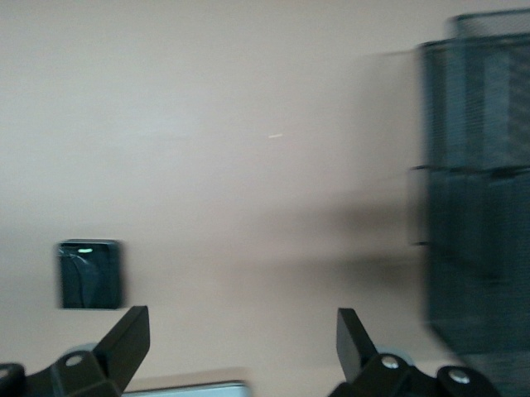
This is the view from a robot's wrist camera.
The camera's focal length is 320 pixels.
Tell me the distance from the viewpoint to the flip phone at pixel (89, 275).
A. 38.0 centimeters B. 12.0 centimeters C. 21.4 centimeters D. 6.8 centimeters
A
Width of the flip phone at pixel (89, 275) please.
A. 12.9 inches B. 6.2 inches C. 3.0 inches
C
